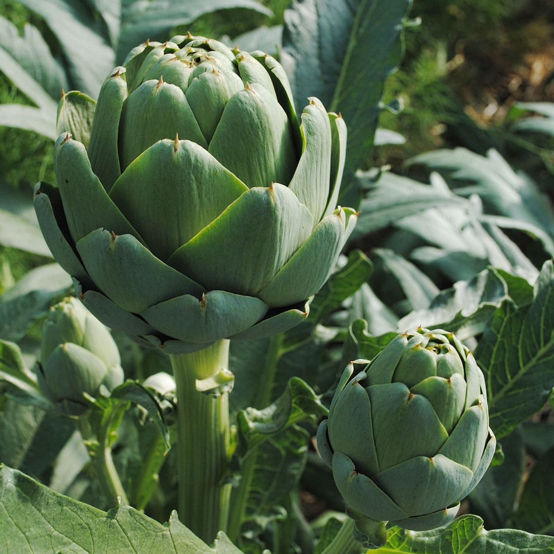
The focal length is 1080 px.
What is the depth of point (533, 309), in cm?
47.9
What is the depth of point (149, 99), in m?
0.339
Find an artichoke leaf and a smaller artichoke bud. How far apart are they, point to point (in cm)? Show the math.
Artichoke leaf: at (246, 242), depth ≈ 33.7 cm
Smaller artichoke bud: at (409, 434), depth ≈ 33.7 cm
Gap across the image ≈ 7.9 cm
Depth gap = 33.7 − 33.7 = 0.0 cm
Straight-line distance = √(gap across the image² + depth gap²) = √(7.9² + 0.0²) = 7.9 cm
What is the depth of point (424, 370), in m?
0.342
